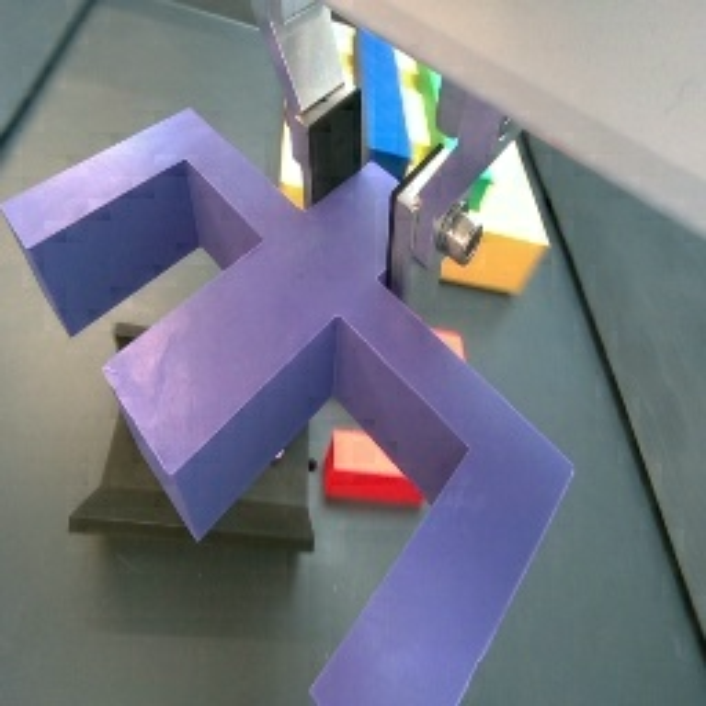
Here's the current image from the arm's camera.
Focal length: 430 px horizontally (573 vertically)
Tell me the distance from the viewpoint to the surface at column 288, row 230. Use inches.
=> 5.3in, roughly.
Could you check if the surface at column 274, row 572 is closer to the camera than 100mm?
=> no
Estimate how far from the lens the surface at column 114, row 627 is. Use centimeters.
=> 22.1cm from the camera.
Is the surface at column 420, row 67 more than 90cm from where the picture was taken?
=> no
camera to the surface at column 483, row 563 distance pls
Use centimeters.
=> Around 9.0cm.
